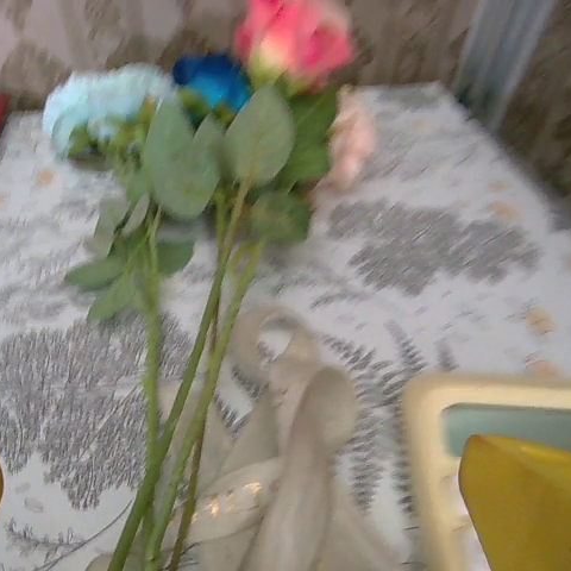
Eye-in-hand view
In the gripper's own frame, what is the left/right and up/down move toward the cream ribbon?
1.7 centimeters to the right and 7.7 centimeters down
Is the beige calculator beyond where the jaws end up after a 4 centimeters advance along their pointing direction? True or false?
true
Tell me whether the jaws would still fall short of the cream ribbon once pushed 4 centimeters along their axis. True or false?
true
